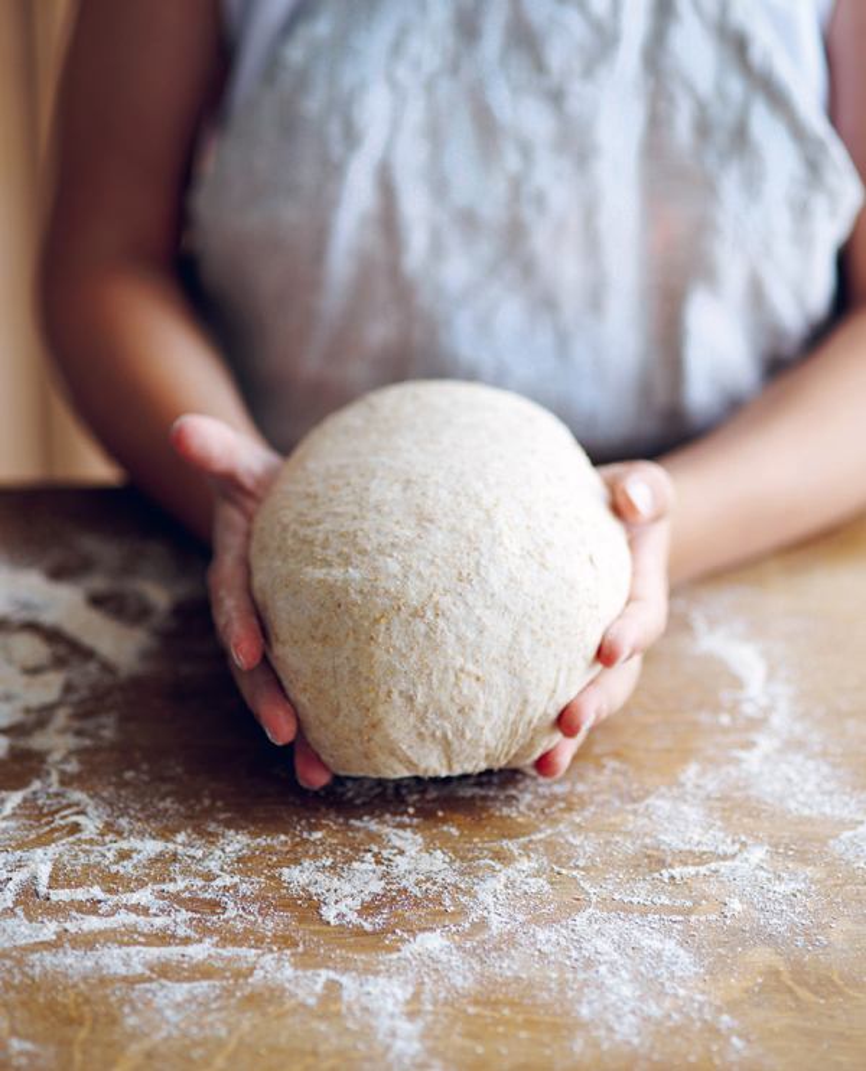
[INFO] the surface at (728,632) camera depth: 0.85 meters
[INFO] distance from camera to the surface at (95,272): 0.98 meters
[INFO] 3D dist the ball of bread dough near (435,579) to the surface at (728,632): 0.25 meters
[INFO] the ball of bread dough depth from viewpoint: 0.68 meters
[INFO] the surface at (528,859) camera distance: 0.67 meters
